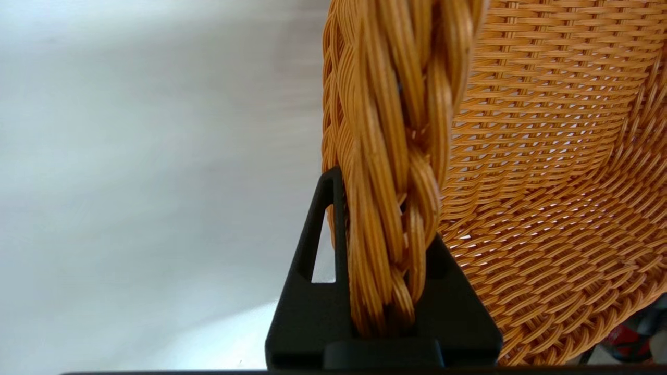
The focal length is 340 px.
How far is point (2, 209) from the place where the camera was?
0.170 meters
